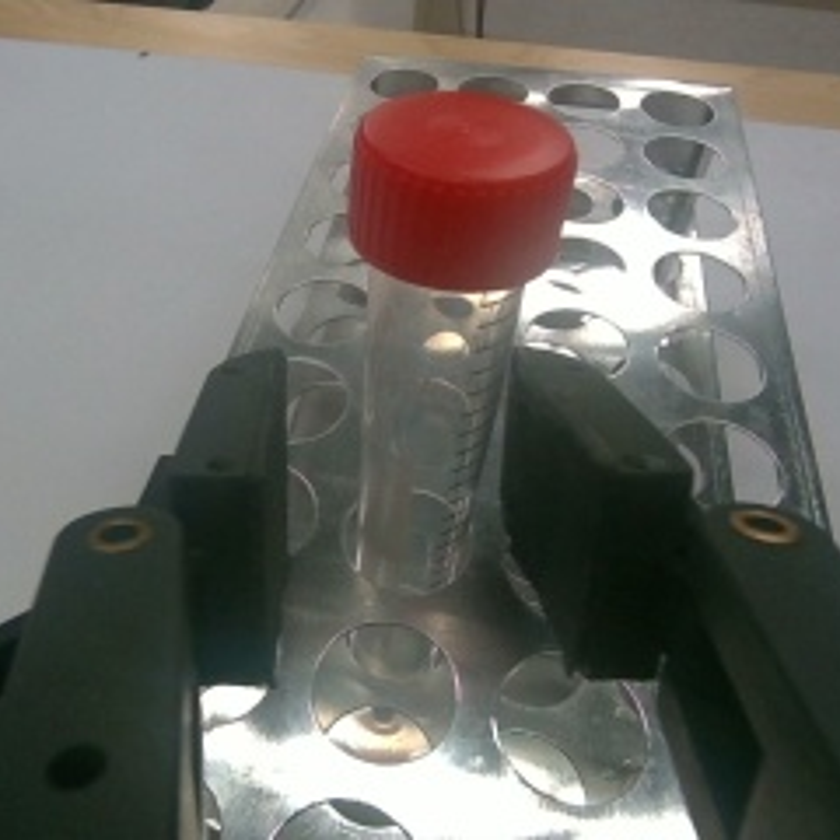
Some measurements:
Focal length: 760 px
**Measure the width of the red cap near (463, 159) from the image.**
Just about 1.8 cm.

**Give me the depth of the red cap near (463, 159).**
It's roughly 6.2 cm from the lens.

